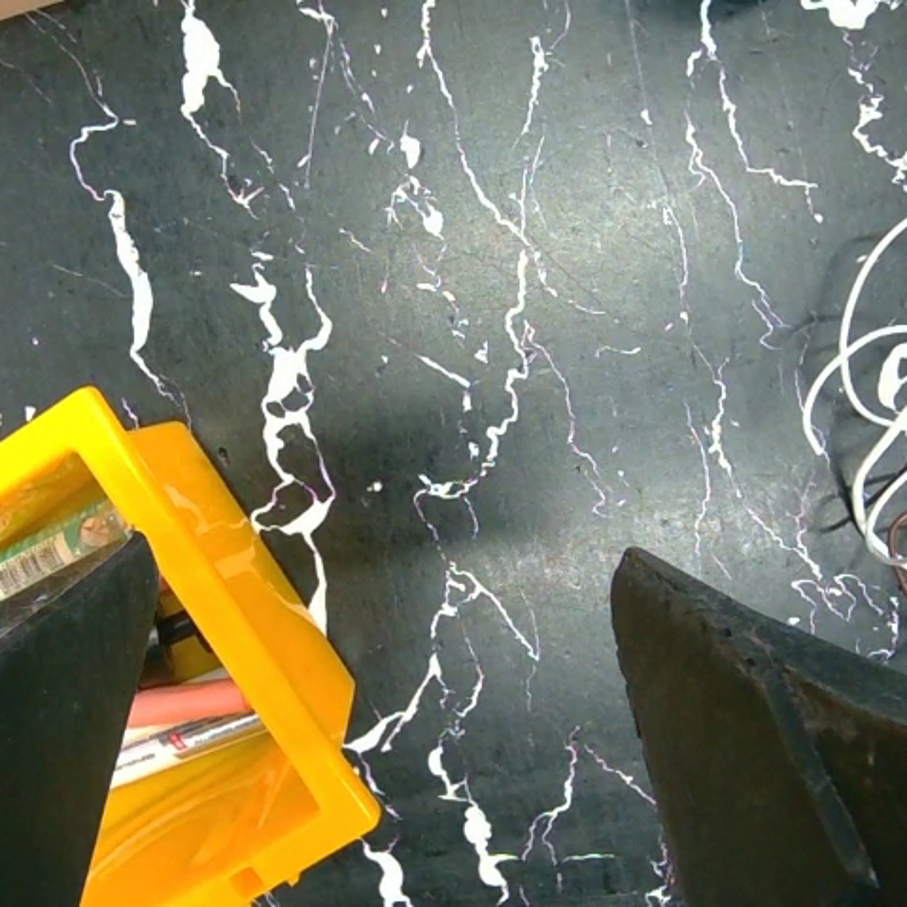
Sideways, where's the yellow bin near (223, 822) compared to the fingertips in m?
left: 0.040 m
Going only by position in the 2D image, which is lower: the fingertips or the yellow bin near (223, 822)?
the yellow bin near (223, 822)
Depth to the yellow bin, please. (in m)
0.210 m
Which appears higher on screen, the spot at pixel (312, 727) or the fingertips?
the fingertips
